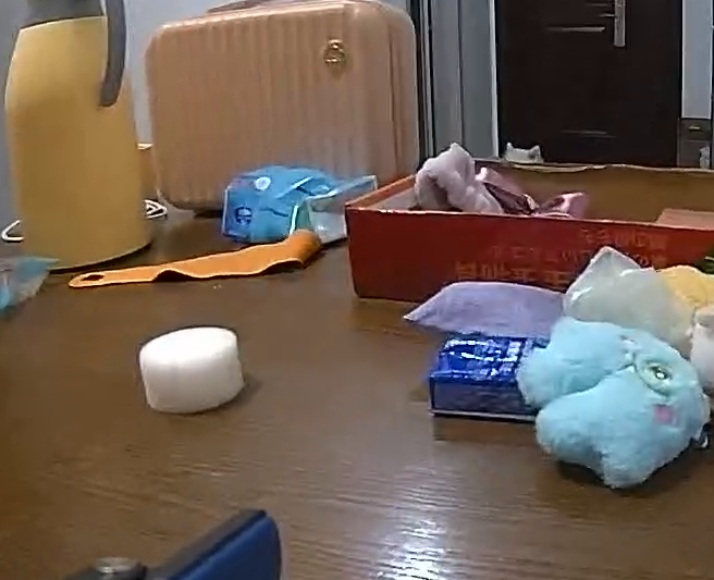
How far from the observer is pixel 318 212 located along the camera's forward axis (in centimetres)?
77.0

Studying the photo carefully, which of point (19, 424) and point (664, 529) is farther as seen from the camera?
point (19, 424)

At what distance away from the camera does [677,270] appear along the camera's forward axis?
460 millimetres

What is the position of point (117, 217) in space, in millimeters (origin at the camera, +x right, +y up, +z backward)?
(-248, 75, -807)

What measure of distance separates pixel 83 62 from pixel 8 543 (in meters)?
0.537

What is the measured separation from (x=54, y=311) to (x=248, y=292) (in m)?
0.176

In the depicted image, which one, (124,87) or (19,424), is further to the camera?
(124,87)

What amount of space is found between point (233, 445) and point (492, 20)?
4.927m

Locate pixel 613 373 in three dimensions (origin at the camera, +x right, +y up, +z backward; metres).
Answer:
(0.117, -0.039, -0.359)

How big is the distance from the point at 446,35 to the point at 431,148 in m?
0.671

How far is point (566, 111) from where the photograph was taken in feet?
16.217

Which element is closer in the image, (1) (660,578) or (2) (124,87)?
(1) (660,578)

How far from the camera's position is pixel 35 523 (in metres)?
0.357

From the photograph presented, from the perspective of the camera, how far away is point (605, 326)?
384 mm

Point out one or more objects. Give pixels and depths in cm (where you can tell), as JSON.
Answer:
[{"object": "blue plush", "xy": [611, 402], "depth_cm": 34.6}, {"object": "blue packet", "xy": [480, 380], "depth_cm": 41.1}, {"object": "white round sponge", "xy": [192, 371], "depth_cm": 45.4}, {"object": "orange cardboard box", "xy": [573, 243]}, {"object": "lilac pouch", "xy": [480, 306], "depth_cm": 48.0}]

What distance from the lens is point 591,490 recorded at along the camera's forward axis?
1.120 ft

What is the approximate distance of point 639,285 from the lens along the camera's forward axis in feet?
1.336

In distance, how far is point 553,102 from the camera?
4.959m
